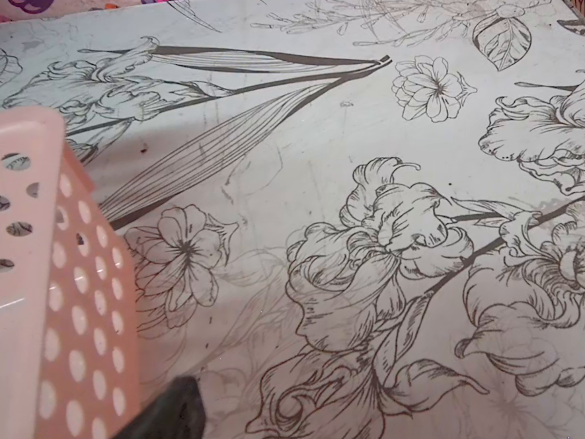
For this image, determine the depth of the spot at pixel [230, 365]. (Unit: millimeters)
210
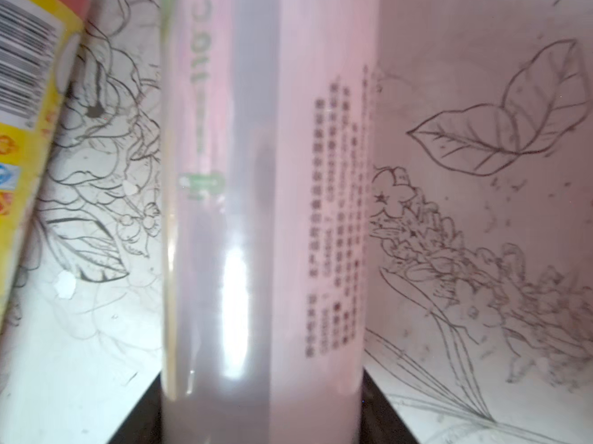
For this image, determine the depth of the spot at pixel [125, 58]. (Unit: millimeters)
121
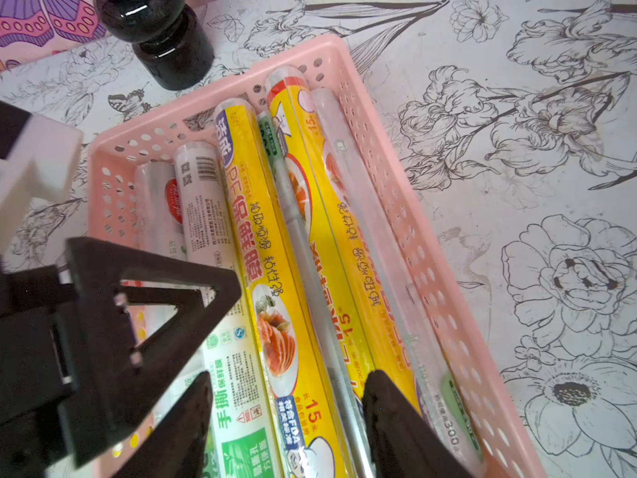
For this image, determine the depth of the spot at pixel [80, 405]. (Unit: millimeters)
79
